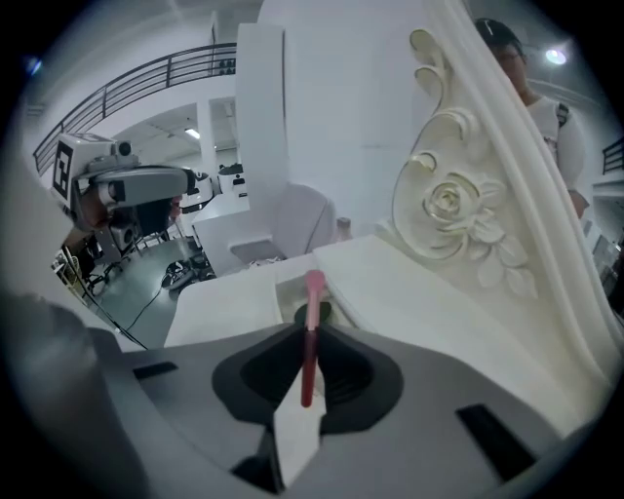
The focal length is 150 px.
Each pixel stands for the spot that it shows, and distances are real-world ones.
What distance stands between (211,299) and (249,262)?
0.67m

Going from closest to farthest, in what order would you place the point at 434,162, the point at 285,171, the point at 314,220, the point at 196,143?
the point at 434,162 < the point at 314,220 < the point at 285,171 < the point at 196,143

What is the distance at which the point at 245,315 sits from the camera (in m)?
0.23

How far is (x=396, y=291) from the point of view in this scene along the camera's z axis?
0.15 m

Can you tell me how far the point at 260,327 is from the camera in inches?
8.41

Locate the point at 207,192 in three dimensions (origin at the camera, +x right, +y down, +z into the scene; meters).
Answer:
(-1.494, -0.818, 1.707)

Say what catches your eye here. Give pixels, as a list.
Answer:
- stick (312,318)

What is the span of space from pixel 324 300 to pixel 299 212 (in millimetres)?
431

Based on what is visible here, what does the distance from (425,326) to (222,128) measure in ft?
16.60

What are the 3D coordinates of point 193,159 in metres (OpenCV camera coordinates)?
(-2.622, -1.995, 2.346)

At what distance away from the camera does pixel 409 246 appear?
0.20 metres

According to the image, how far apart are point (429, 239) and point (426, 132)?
13.6cm

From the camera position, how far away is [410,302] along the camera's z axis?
0.455 ft

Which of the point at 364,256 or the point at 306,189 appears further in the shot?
the point at 306,189

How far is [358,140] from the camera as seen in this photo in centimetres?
27.7

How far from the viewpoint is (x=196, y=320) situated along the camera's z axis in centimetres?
21.5

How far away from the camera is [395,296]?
0.15 meters

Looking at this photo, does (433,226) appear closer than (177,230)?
Yes
